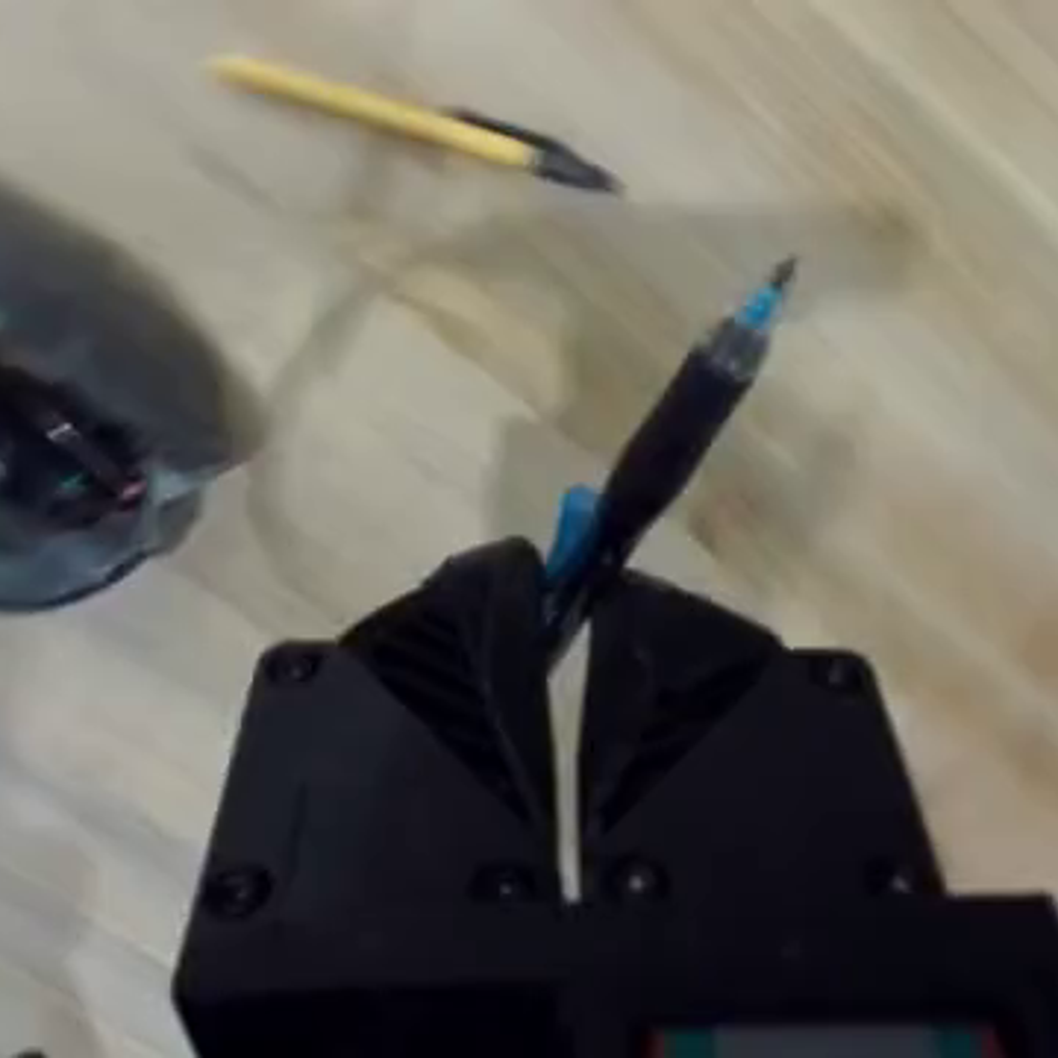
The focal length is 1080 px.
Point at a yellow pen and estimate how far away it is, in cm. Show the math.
Pixel: (459, 130)
Edges: (221, 59), (612, 177)
Size in the image = √((612 − 221)² + (177 − 59)²) = 408 px
Real size ≈ 14.3 cm
Distance = focal length × real size ÷ size in the image = 1080 × 14.3 ÷ 408 = 37.9 cm
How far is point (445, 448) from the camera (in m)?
0.417
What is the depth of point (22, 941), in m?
0.445
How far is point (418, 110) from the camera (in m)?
0.383
